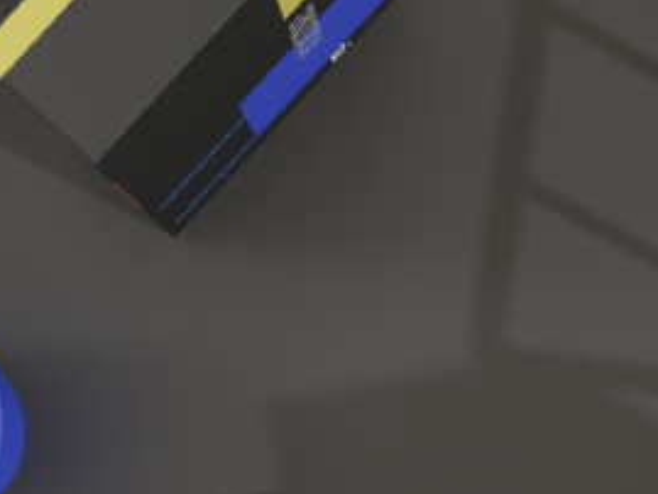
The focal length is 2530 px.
The z-distance from the camera to point column 33, row 402 is 72.9 centimeters.
The camera sees point column 554, row 441 at a depth of 72.2 centimeters.
How much farther point column 473, row 460 is than point column 226, row 13 from the camera: 15.8 centimeters.
